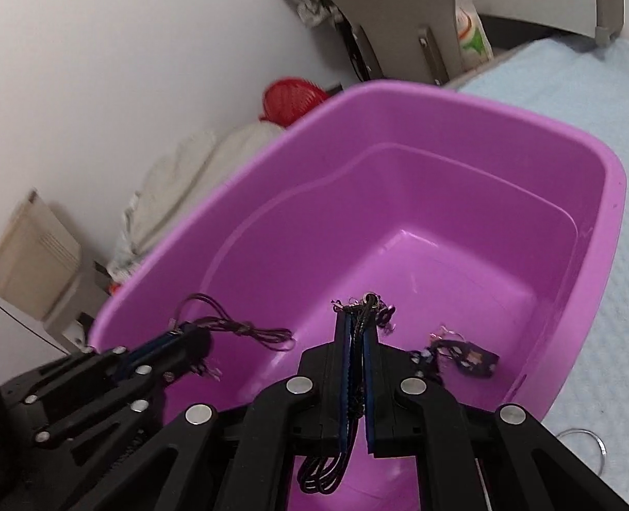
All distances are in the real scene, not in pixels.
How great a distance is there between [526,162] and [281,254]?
0.745 feet

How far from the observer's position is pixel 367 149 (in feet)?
0.98

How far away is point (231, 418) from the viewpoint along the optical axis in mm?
75

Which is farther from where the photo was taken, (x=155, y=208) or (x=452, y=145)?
(x=155, y=208)

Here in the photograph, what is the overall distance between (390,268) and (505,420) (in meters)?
0.30

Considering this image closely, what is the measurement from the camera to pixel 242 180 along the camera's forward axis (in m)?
0.24

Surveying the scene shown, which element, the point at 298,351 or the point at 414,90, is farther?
the point at 298,351

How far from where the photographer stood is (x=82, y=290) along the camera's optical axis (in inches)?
33.38

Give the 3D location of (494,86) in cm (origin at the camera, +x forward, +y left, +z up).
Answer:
(48.0, -34.3, 33.3)

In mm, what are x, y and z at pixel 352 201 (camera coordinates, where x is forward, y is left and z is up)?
(318, -38, 55)

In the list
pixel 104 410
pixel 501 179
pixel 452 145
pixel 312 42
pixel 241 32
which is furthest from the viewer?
pixel 312 42

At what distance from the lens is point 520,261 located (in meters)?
0.26

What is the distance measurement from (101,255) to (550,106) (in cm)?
149.5

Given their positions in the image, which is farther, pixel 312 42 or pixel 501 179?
pixel 312 42

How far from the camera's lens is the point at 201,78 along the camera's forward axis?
0.97 m

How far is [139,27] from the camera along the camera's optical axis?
0.74 m

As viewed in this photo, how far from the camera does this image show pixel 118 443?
8.2cm

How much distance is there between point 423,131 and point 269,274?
0.636 ft

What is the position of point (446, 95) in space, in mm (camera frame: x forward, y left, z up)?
(215, -103, 130)

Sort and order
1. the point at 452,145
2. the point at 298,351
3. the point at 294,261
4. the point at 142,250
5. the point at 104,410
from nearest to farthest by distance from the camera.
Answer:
the point at 104,410
the point at 452,145
the point at 294,261
the point at 298,351
the point at 142,250

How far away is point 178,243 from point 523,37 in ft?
3.34

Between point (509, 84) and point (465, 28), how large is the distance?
0.24 metres

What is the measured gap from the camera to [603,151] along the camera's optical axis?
128 millimetres
